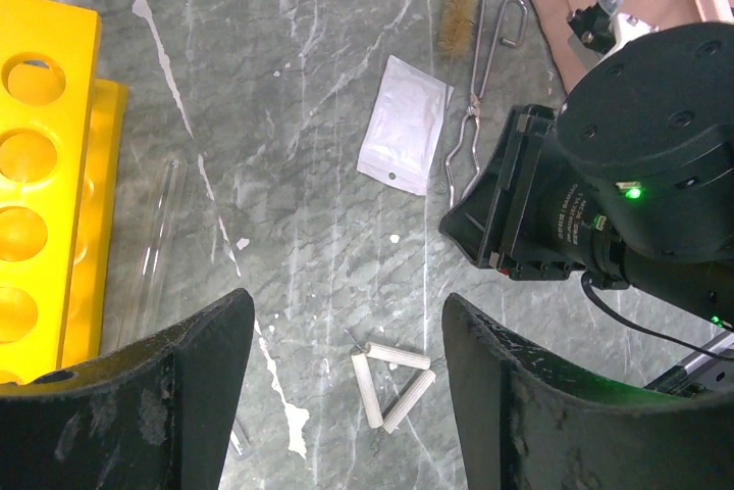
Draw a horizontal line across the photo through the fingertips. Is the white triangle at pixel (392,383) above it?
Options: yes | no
no

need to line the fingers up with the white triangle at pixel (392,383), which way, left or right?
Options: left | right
right

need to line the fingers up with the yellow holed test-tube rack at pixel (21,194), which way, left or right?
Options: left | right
left

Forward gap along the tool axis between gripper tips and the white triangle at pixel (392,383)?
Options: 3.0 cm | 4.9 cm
4.9 cm

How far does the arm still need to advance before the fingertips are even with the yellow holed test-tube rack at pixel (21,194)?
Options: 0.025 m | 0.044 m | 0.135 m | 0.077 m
0.044 m

